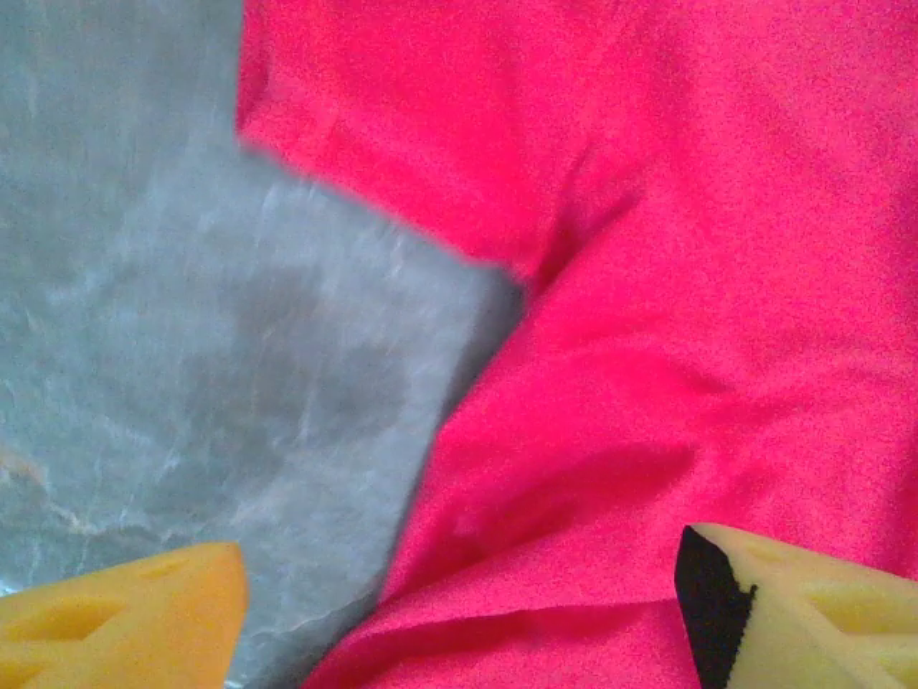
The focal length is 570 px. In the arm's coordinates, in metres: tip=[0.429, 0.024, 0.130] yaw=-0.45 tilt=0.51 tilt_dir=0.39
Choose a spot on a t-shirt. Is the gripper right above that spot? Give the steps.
T-shirt: pixel (689, 287)
Spot straight below the gripper: (349, 423)
Gap right in the picture ≈ 0.132 m
Gap up in the picture ≈ 0.046 m
Picture right, in the arm's axes = (cos(yaw), sin(yaw)) = (cos(-0.45), sin(-0.45)) = (0.900, -0.435)
Picture up, in the arm's axes = (-sin(yaw), cos(yaw)) = (0.435, 0.900)
Move = gap right × picture right + gap up × picture up = 0.132 × (0.900, -0.435) + 0.046 × (0.435, 0.900) = (0.139, -0.016) m
Target = tip + move = (0.429, 0.024) + (0.139, -0.016) = (0.568, 0.008) m
Distance to move = √(0.139² + (-0.016)²) = 0.140 m
Lined up (within 0.02 m)? 0.140 ≥ 0.02, so no
